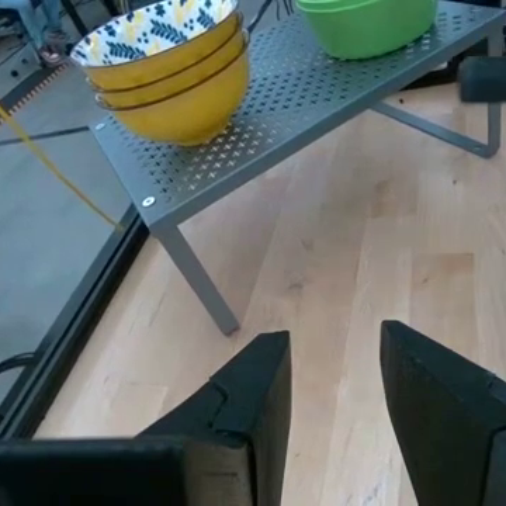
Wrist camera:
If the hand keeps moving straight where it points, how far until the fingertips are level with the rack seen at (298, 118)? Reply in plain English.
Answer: Along where the gripper points, the separation between its tips and the rack seen at (298, 118) is 24.5 centimeters.
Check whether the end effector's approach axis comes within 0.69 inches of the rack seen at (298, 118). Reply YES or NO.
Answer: NO
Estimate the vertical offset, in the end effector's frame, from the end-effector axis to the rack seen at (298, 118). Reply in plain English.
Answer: The up/down offset of the rack seen at (298, 118) from the tool axis, in gripper coordinates, is 3.8 centimeters up.
